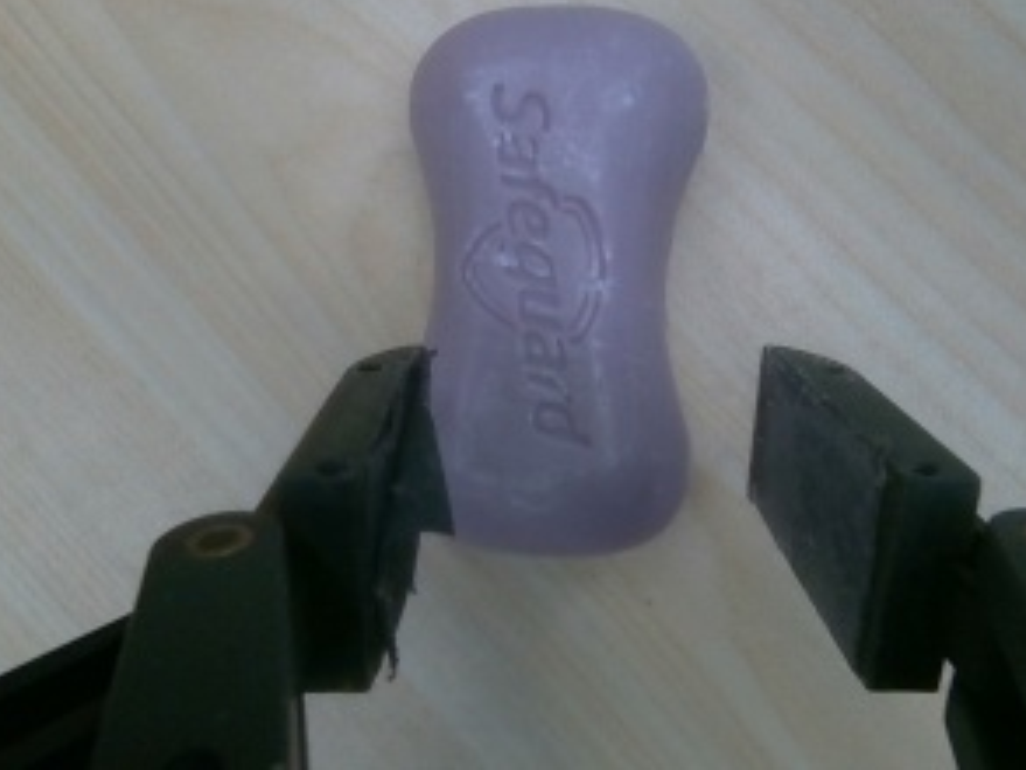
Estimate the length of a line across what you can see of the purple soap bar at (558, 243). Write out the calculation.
Physical span ≈ 9.2 cm
Edges: (558, 8), (558, 551)
Span in pixels = 551 - 8 = 543 px
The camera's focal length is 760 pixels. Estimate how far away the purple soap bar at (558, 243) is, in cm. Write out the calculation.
Distance = focal length · physical span / span in pixels = 760 · 9.2 / 543 = 12.9 cm
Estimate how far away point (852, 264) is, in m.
0.151
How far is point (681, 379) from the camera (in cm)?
15.3
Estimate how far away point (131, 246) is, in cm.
16.0
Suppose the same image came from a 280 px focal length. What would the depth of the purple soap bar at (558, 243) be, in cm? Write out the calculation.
Distance = focal length · physical span / span in pixels = 280 · 9.2 / 543 = 4.7 cm
